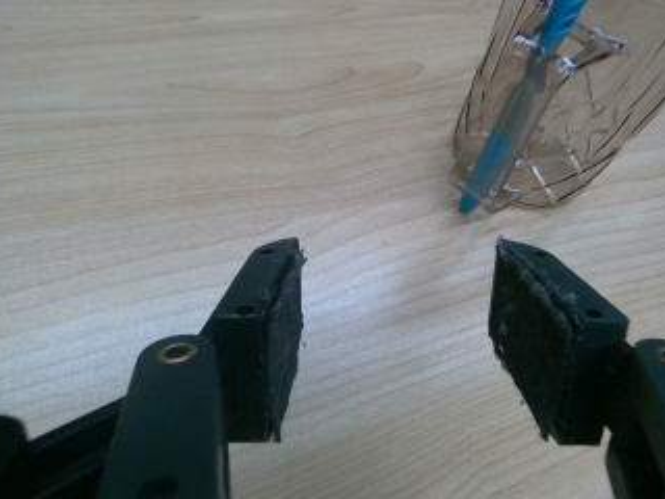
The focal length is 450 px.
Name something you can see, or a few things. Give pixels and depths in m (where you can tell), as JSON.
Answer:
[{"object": "clear cup", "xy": [580, 115]}, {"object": "blue toothbrush", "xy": [520, 115], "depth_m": 0.141}]

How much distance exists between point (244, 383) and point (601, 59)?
0.481 feet

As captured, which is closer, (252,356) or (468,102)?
(252,356)

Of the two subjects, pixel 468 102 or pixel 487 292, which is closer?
pixel 487 292

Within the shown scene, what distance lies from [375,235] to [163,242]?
0.278ft

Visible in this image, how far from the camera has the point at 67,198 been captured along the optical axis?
0.600 ft

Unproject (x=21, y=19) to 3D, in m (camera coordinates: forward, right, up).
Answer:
(0.239, -0.160, 0.119)

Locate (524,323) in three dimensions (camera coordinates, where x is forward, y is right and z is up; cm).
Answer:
(8.6, 3.7, -1.4)

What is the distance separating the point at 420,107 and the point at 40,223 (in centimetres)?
18.5

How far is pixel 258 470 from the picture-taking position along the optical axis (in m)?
0.14

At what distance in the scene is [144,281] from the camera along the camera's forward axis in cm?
16.7

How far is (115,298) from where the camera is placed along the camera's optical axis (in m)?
0.16

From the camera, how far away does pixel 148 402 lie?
2.32 inches

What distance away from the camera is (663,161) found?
0.24 meters

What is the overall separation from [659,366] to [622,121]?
0.456 ft

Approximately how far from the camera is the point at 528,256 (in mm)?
92

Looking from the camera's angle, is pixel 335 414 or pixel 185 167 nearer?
pixel 335 414

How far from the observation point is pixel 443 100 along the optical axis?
0.25m
